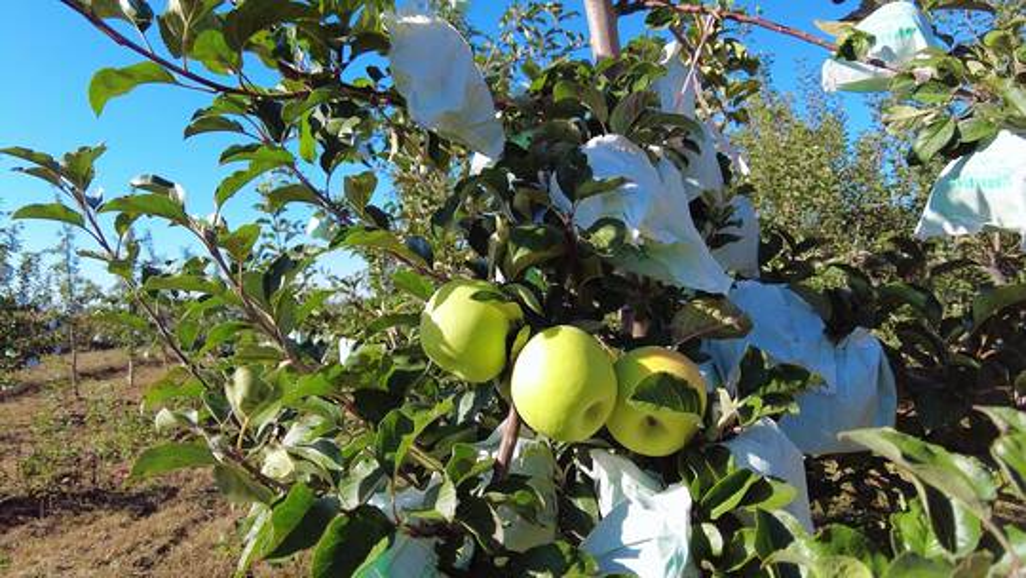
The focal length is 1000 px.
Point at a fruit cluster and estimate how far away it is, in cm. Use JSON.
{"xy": [557, 371], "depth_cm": 66.7}
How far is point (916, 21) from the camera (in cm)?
91.1
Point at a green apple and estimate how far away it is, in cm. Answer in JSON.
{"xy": [563, 385], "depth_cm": 66.7}
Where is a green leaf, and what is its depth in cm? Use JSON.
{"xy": [931, 466], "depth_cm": 47.7}
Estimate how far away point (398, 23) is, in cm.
75.5
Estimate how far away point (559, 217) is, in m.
0.772
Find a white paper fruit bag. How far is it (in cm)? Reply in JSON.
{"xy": [819, 356], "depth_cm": 89.7}
